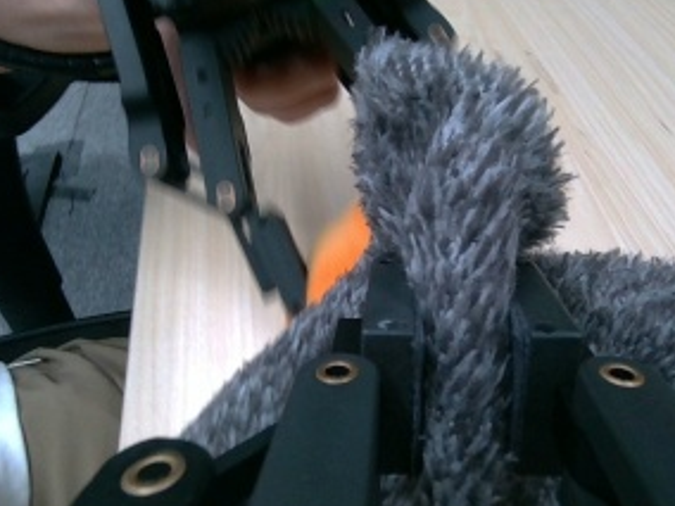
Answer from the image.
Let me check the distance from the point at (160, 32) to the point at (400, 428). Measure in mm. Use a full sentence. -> The estimated distance from the point at (400, 428) to the point at (160, 32) is 125mm.
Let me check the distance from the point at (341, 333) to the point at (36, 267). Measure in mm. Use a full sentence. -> The estimated distance from the point at (36, 267) to the point at (341, 333) is 479mm.
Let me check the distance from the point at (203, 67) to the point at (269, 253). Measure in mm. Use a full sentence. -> The estimated distance from the point at (269, 253) to the point at (203, 67) is 53mm.
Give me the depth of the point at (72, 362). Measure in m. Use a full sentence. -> From the lens, the point at (72, 362) is about 0.357m away.
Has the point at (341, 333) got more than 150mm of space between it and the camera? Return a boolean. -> False
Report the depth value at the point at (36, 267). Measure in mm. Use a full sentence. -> The range from the camera to the point at (36, 267) is 486mm.
